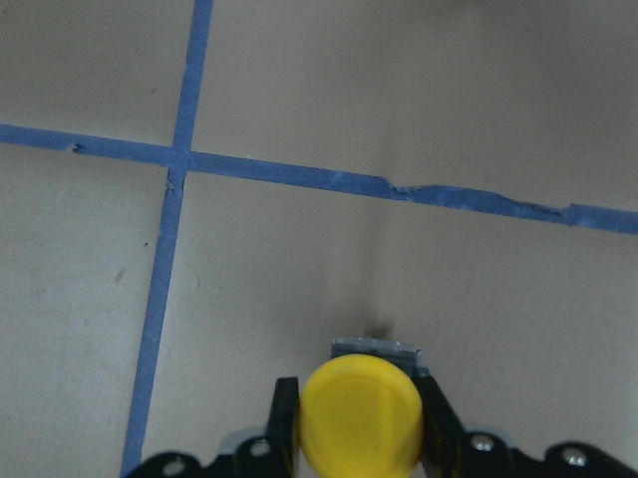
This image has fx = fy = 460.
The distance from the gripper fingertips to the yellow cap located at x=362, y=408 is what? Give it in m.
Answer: 0.019 m.
